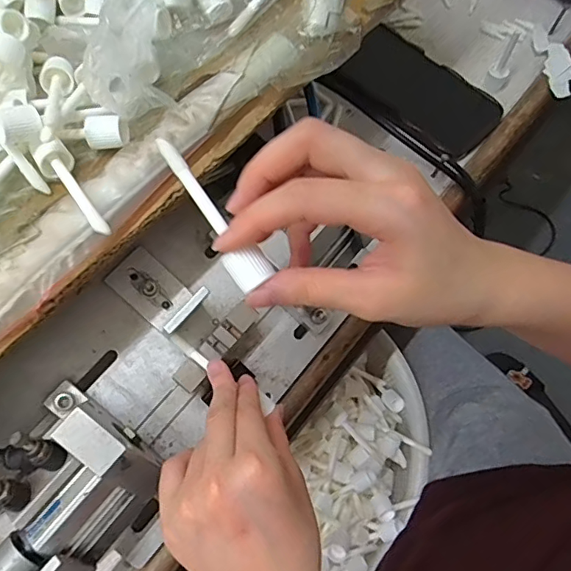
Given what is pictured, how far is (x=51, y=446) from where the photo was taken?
0.275m

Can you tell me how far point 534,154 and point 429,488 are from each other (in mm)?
1121

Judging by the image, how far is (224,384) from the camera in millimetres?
317

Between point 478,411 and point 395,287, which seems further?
point 478,411

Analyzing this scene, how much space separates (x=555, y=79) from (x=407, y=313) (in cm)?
40.7

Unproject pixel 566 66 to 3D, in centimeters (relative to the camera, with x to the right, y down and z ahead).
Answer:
(28.0, -21.8, 50.5)

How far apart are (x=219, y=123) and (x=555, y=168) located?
1306mm

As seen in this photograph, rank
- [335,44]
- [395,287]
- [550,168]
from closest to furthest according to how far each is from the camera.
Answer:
[395,287]
[335,44]
[550,168]

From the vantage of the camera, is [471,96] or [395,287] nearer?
[395,287]

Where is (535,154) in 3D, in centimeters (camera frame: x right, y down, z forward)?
(65.8, -34.4, 133.4)

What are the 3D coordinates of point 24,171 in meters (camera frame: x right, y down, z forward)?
(-0.146, -0.064, 0.283)

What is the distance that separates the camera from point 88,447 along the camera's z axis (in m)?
0.274

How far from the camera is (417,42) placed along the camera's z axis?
20.25 inches

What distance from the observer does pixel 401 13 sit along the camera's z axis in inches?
21.17

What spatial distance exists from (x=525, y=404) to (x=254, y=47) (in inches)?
17.78

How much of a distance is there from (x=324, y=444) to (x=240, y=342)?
217 millimetres

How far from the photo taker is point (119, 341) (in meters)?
0.353

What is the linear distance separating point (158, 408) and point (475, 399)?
0.334 metres

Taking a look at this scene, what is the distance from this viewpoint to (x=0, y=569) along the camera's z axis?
279 millimetres

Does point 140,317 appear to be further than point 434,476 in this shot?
No

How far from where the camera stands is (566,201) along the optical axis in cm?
136.4

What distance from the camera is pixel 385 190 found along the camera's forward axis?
205mm

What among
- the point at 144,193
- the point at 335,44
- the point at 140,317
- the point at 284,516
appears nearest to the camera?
the point at 284,516
